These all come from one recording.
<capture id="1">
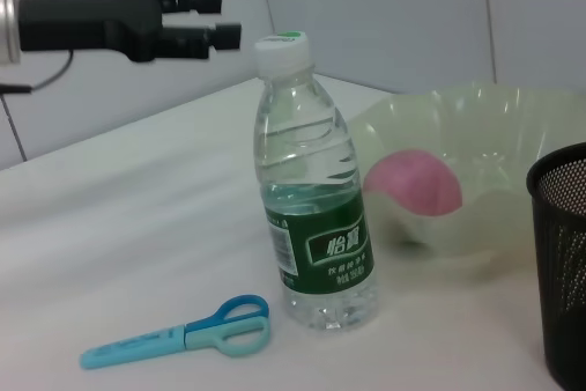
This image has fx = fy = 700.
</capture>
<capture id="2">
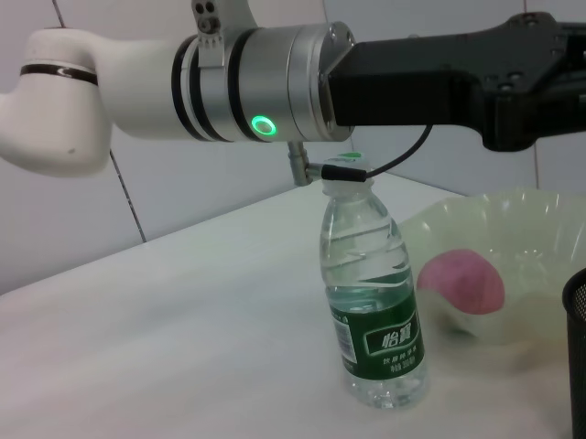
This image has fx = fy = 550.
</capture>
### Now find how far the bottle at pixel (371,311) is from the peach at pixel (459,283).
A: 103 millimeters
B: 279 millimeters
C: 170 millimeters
A: 103 millimeters

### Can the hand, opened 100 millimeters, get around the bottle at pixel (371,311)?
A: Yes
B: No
A: Yes

